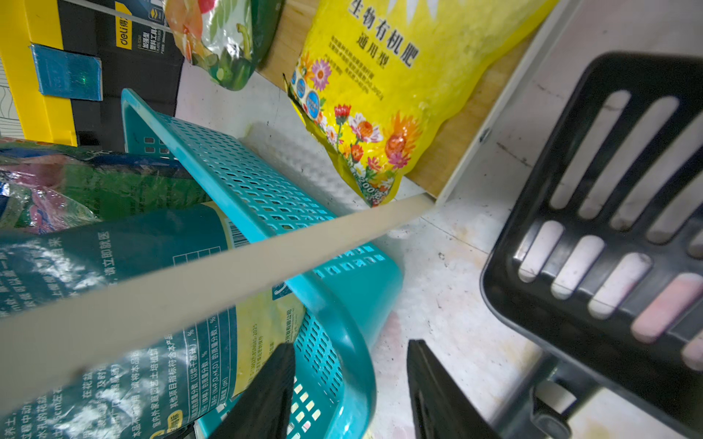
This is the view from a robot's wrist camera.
**Question:** Relative to the gripper, how far over to the left or right is the teal basket at (244, 179), in cm? Format: JSON Use signs: + is right.
**Answer:** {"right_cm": -8}

**Question:** Does the ray from the fingers go within 5 cm of the yellow bag at (379, 76)? Format: JSON
**Answer:** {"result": false}

**Question:** How far should I advance the hand so its fingertips are level with the teal basket at (244, 179), in cm? Format: JSON
**Answer:** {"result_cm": 12}

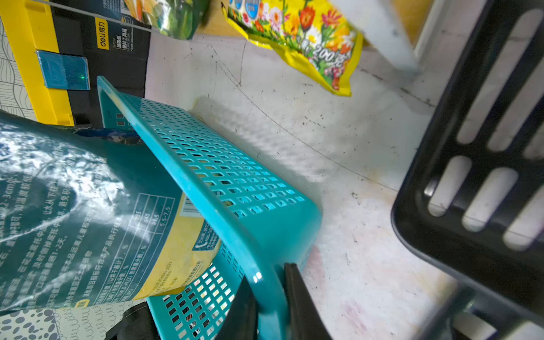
**Question:** Relative to the gripper, how far over to the left or right is the black scoop at (485, 176), in cm? Format: JSON Positive means right.
**Answer:** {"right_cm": 11}

**Question:** How far should I advance the hand so its fingertips are level with the black scoop at (485, 176), in cm? Format: JSON
**Answer:** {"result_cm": 2}

